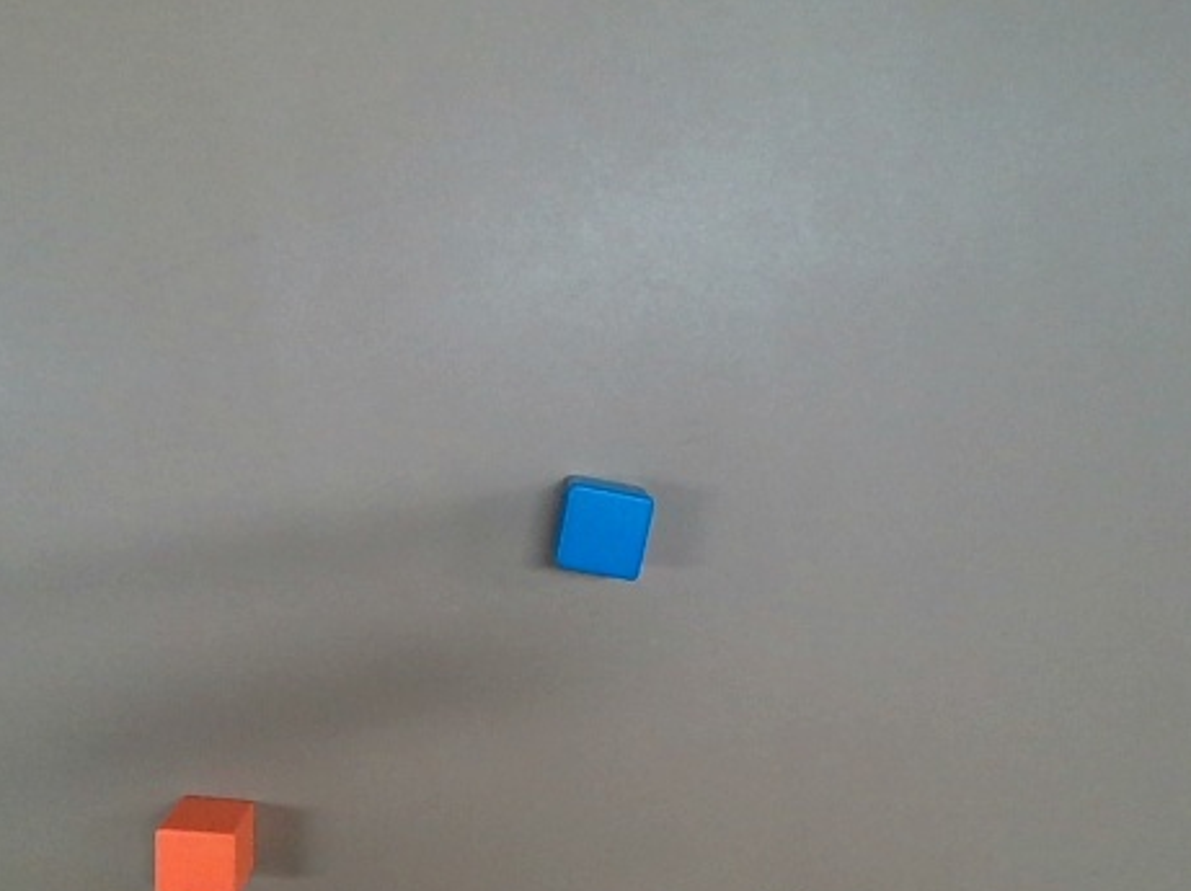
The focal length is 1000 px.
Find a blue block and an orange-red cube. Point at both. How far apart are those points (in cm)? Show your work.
Blue block: pixel (605, 515), depth ~ 57.8 cm
Orange-red cube: pixel (202, 843), depth ~ 61.6 cm
Gap across the image ~ 31.8 cm
Depth gap = 61.6 - 57.8 = 3.8 cm
Straight-line distance = sqrt(gap across the image**2 + depth gap**2) = sqrt(31.8**2 + 3.8**2) = 32.0 cm
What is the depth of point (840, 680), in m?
0.65
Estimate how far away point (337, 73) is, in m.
0.57
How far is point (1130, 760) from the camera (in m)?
0.66
